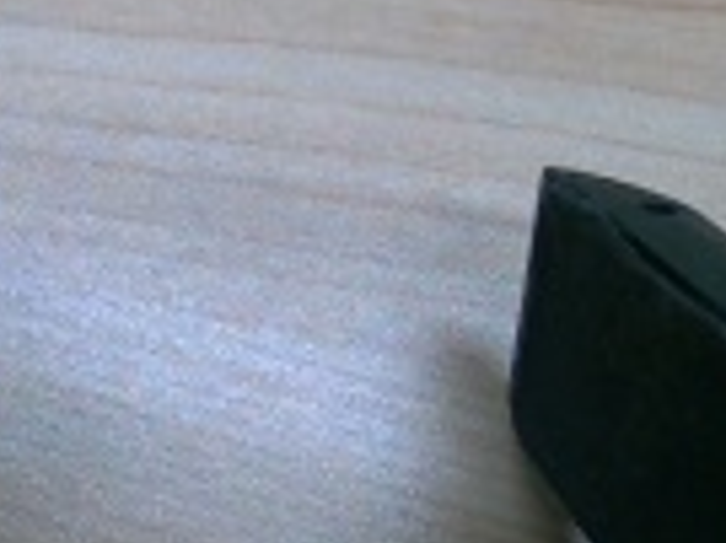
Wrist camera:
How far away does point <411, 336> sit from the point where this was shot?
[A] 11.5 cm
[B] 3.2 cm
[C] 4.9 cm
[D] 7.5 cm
[A] 11.5 cm
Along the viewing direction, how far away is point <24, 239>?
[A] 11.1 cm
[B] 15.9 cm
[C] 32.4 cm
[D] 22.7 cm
[A] 11.1 cm
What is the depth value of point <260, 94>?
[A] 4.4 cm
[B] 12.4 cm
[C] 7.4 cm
[B] 12.4 cm
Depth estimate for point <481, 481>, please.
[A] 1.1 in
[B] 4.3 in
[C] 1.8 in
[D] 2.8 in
[B] 4.3 in
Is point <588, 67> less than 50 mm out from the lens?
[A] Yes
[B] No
[B] No
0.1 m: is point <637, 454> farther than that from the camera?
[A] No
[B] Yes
[A] No
